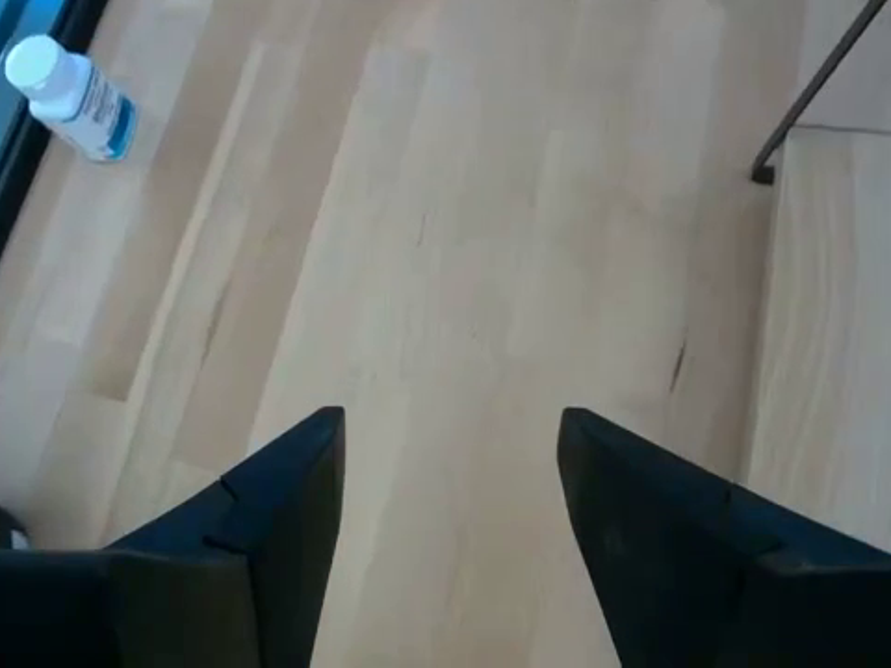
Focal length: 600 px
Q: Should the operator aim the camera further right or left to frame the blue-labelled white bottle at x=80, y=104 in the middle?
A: left
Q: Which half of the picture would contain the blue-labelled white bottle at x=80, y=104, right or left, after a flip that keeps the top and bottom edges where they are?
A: right
